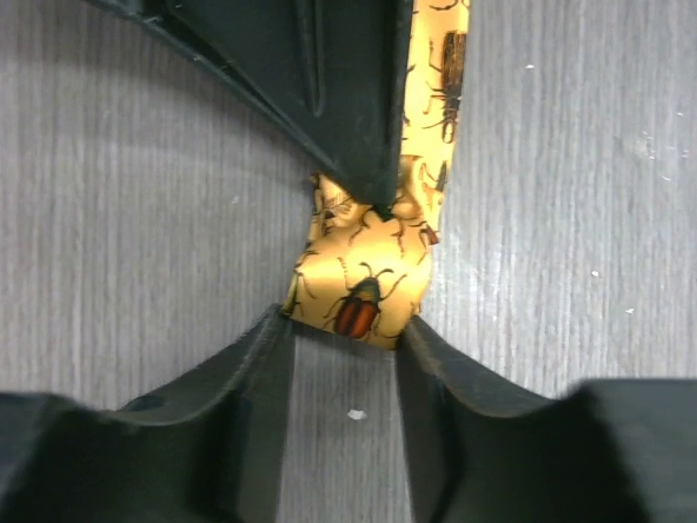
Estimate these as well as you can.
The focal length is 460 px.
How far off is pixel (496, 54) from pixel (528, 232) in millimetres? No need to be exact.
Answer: 63 mm
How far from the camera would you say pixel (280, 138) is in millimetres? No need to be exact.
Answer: 154 mm
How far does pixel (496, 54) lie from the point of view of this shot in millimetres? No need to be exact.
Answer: 159 mm
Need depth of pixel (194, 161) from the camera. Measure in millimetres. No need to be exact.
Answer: 152 mm
